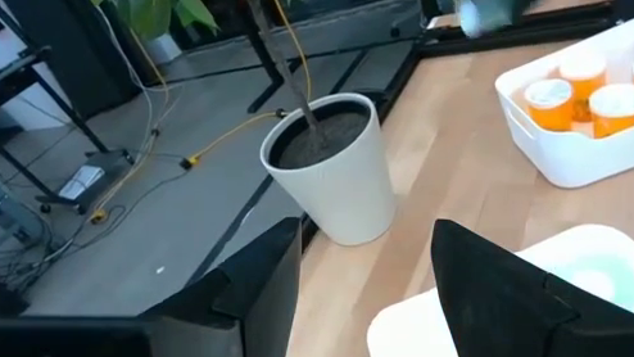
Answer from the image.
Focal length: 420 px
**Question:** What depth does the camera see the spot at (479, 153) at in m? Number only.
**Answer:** 0.52

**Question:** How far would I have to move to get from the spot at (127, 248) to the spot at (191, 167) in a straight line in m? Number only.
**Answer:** 0.67

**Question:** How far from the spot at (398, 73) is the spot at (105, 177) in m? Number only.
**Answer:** 2.92

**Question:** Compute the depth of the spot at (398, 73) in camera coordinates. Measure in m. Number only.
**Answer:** 0.73

